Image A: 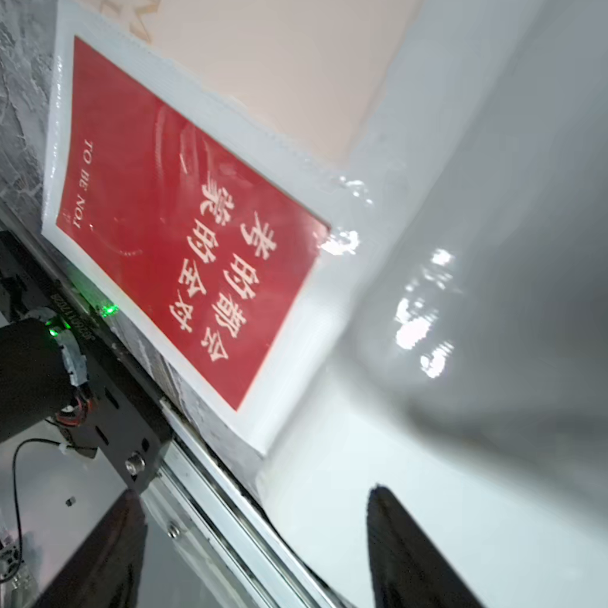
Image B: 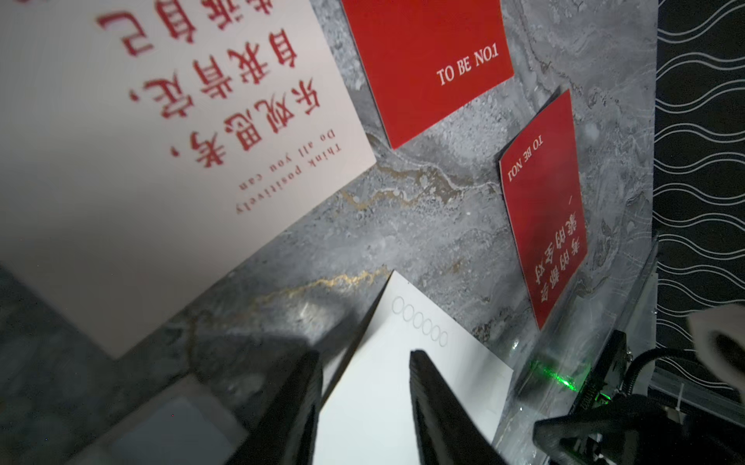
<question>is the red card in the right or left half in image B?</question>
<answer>right</answer>
